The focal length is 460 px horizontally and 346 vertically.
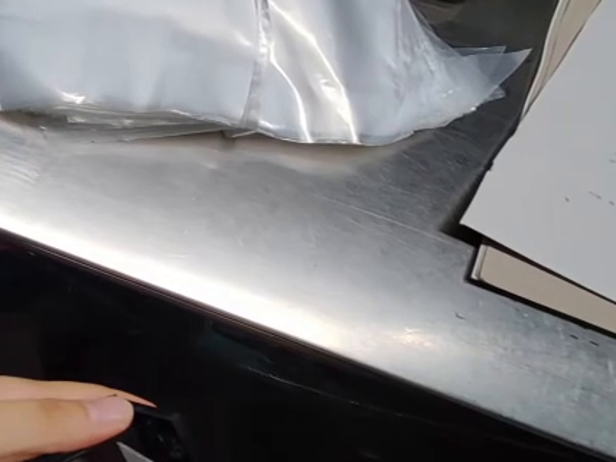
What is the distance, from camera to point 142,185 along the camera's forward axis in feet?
0.668

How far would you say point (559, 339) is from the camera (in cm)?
26.1

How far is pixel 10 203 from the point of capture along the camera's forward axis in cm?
16.5

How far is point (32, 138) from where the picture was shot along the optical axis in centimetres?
18.9

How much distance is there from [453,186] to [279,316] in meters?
0.126

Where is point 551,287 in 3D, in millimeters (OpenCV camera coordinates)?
(88, 33, 270)

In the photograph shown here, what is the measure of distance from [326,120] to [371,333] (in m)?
0.123

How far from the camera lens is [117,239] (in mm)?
183

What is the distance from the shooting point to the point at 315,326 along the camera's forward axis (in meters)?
0.207

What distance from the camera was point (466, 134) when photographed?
31.0 cm

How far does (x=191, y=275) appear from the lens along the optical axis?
0.191m

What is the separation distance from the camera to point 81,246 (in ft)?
0.566

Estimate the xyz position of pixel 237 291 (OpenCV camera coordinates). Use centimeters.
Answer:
(-2.3, 3.1, 19.8)

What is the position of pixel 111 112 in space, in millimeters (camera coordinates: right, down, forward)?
(-75, -71, 197)
